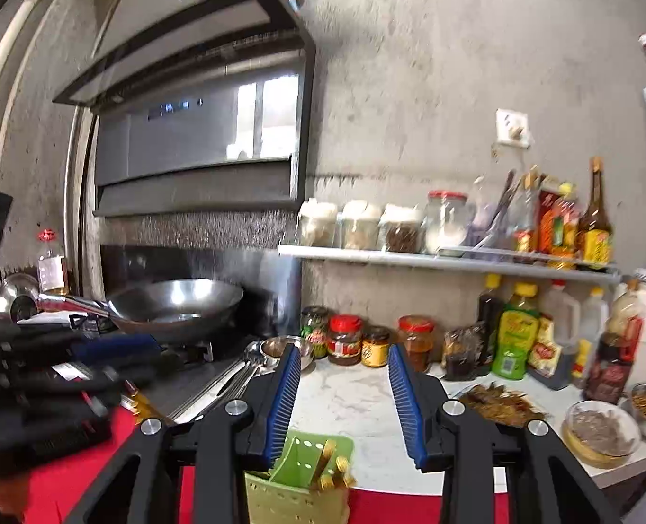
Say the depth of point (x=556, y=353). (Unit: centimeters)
49.7

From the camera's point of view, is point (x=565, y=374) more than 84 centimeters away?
No

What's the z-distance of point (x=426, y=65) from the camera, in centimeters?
59.4

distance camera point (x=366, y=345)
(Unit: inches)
26.9

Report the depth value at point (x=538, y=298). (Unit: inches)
22.2

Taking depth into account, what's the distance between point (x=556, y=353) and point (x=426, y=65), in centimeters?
78.4

